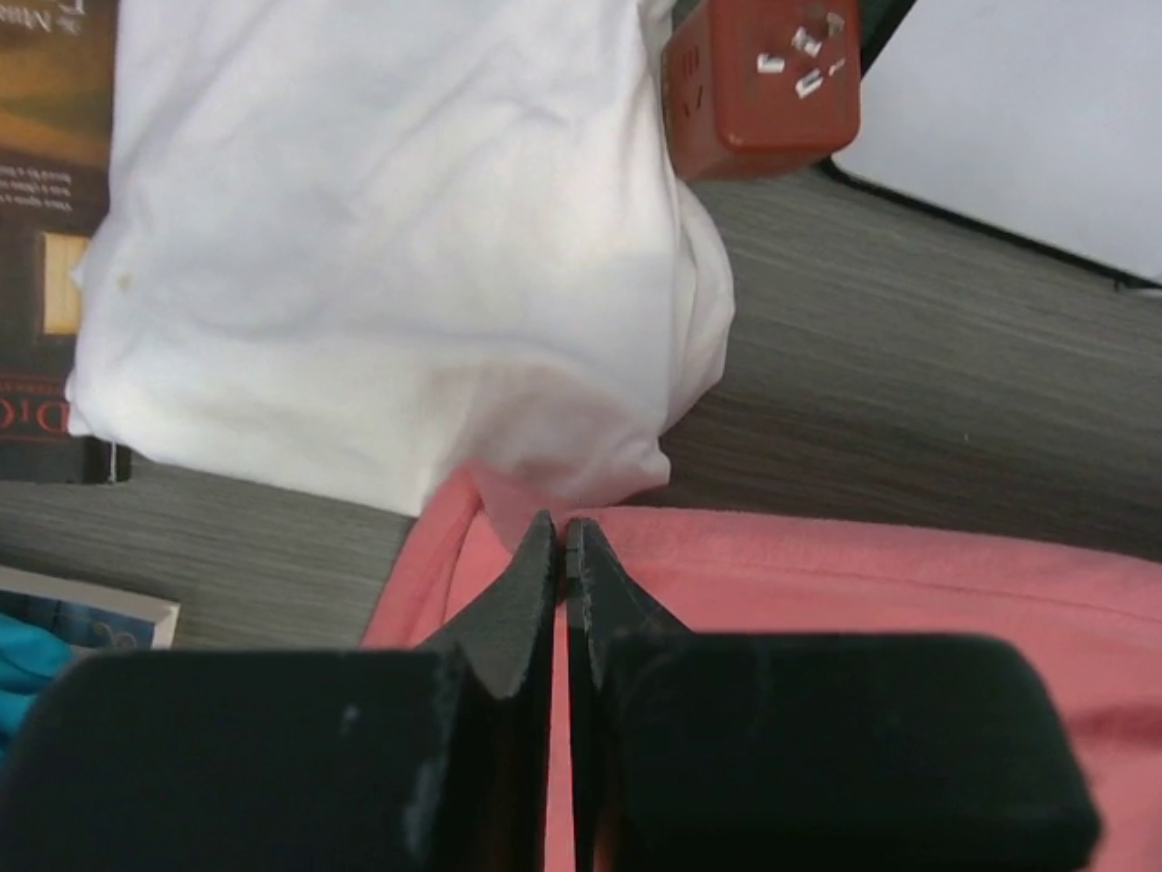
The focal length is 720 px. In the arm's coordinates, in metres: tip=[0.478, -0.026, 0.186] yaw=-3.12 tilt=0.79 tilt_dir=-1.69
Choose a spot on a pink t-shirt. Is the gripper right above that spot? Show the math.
Pink t-shirt: pixel (1079, 613)
Going straight down, the gripper lands at: (521, 456)
Offset right in the picture ≈ 0.179 m
Offset up in the picture ≈ -0.047 m
Picture right, in the arm's axes = (cos(yaw), sin(yaw)) = (cos(-3.12), sin(-3.12)) = (-1.000, -0.022)
Picture up, in the arm's axes = (-sin(yaw), cos(yaw)) = (0.022, -1.000)
Move = offset right * picture right + offset up * picture up = 0.179 * (-1.000, -0.022) + (-0.047) * (0.022, -1.000) = (-0.180, 0.043) m
Target = tip + move = (0.478, -0.026) + (-0.180, 0.043) = (0.298, 0.017) m
Length of the move = sqrt((-0.180)^2 + 0.043^2) = 0.185 m
Lined up (within 0.02 m)? 0.185 >= 0.02, so no
